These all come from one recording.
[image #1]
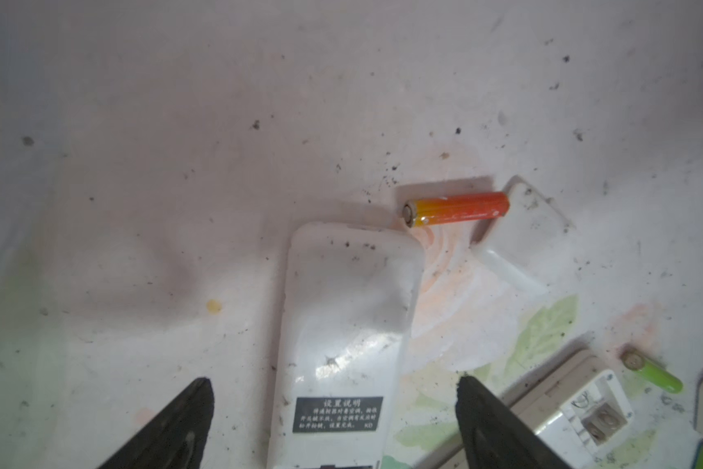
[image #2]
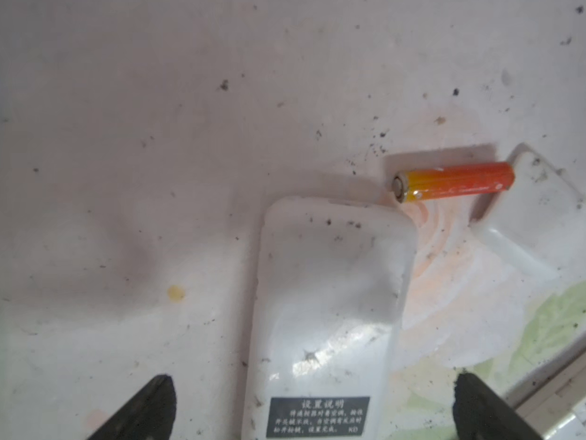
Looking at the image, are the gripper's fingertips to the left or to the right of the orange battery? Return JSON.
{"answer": "left"}

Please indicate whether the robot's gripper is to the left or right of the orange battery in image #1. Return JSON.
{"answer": "left"}

